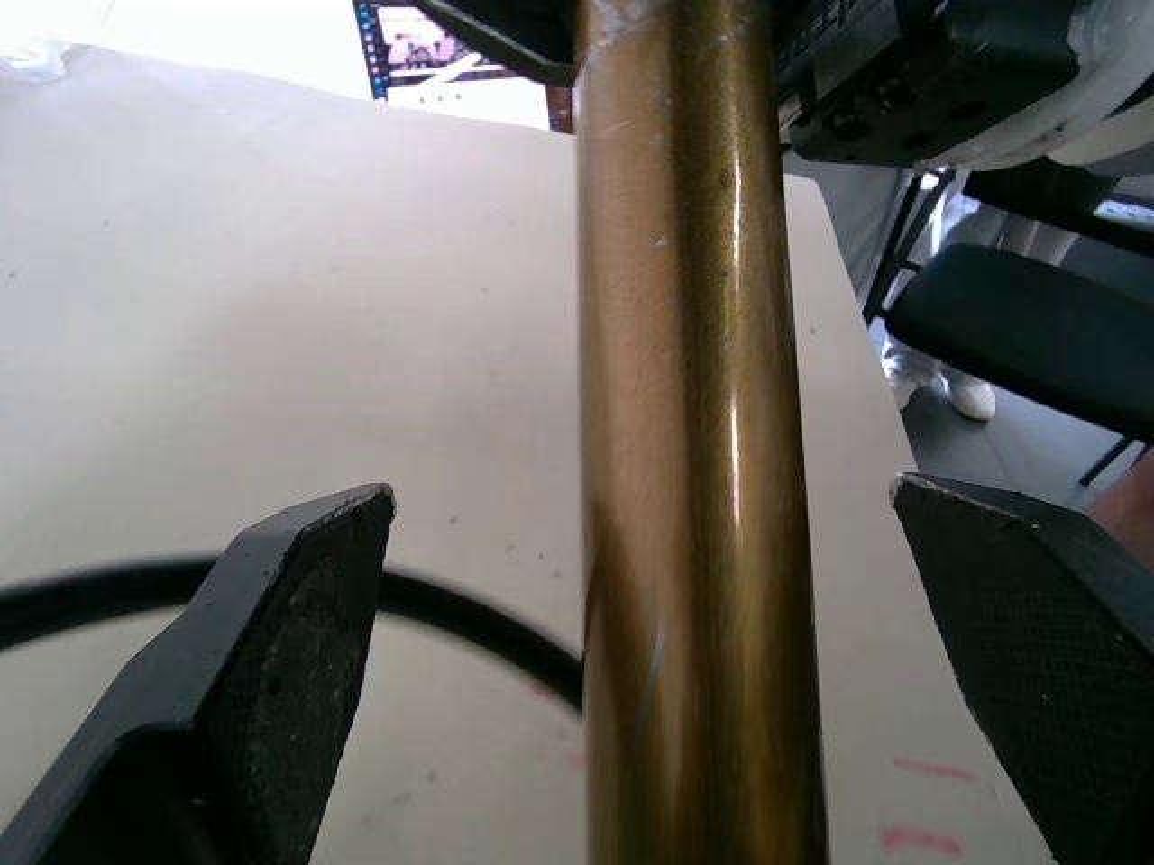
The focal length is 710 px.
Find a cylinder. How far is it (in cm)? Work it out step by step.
Position in the image: (695, 451)
Endpoints: (581, 435), (799, 429)
Apparent span = √((799 − 581)² + (435 − 429)²) = 218 px
Physical span ≈ 2.7 cm
Distance = focal length × physical span ÷ apparent span = 710 × 2.7 ÷ 218 = 8.8 cm
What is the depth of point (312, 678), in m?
0.073
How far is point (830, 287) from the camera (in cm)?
41.7
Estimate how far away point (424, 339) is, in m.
0.309
